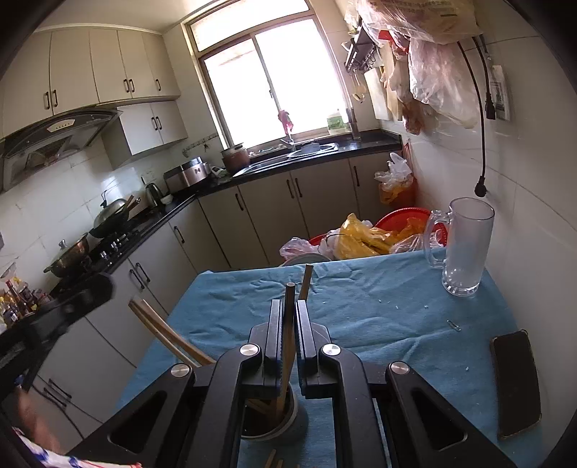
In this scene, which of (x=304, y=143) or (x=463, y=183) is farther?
(x=304, y=143)

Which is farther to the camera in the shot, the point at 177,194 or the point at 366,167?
the point at 177,194

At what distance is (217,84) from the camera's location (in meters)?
1.583

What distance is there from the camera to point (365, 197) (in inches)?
50.80

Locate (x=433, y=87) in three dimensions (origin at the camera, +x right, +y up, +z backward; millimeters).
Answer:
(352, 382, -325)

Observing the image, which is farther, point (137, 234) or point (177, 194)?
point (177, 194)

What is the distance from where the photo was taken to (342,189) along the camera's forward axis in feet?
4.255

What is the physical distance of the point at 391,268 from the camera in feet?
1.339

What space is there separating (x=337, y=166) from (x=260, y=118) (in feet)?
3.266

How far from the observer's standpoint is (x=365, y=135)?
4.772 ft

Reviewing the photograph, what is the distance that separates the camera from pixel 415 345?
25.6cm

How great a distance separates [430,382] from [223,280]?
49.1 cm

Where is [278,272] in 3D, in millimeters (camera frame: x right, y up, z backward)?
(-14, -54, -507)

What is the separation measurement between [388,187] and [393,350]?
0.954 metres

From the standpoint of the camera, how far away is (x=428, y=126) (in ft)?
2.037

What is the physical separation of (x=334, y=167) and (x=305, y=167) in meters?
0.174

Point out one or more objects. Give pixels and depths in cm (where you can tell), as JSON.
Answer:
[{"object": "glass mug", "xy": [465, 248]}, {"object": "dark chopstick", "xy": [289, 313], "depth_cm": 12.1}, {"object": "stove", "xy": [108, 245], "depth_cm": 98.6}, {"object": "phone", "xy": [515, 381]}, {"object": "blue cloth", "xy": [379, 324], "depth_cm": 31.4}]

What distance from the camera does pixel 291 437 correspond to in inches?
7.18
